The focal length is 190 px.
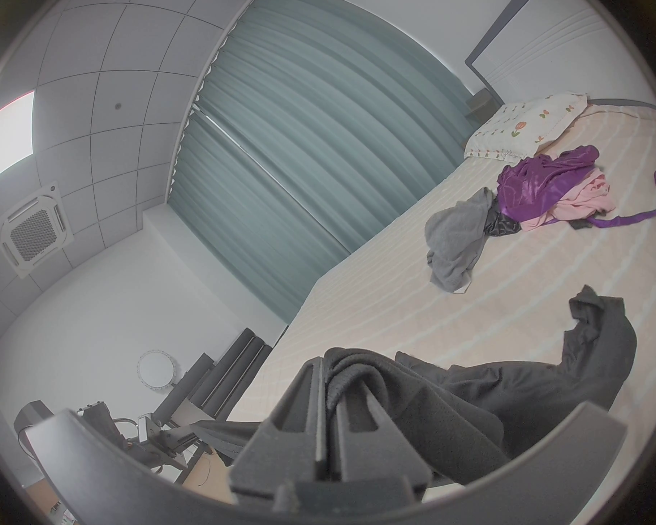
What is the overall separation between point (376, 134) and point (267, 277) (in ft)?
6.62

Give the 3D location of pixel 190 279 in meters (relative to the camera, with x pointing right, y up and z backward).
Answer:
(-1.964, -0.244, -2.280)

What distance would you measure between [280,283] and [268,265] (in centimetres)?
28.8

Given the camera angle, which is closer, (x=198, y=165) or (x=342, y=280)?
(x=342, y=280)

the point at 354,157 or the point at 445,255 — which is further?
the point at 354,157

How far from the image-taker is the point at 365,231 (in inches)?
65.90

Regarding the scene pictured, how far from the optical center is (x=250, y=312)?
251.2 cm

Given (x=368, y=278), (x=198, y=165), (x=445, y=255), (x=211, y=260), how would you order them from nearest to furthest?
1. (x=445, y=255)
2. (x=368, y=278)
3. (x=198, y=165)
4. (x=211, y=260)

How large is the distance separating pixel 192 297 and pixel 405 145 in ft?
10.23

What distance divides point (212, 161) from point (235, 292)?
5.777 ft

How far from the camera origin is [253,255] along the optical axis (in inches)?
89.69

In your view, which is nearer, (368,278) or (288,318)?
(368,278)

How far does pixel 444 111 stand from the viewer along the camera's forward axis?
102.9cm

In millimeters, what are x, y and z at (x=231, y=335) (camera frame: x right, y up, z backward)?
(-1404, -1067, -2419)

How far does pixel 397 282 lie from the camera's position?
0.61 metres

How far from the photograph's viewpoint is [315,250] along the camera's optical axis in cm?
194.0

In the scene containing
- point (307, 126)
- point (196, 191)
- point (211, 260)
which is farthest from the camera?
point (211, 260)

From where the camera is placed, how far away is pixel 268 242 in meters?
2.09

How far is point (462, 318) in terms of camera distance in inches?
12.21

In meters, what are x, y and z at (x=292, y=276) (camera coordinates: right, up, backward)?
(-0.435, -0.169, -2.235)

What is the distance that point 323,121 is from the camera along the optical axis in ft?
4.27

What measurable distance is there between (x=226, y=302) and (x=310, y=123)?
2345mm

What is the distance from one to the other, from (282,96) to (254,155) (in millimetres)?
618
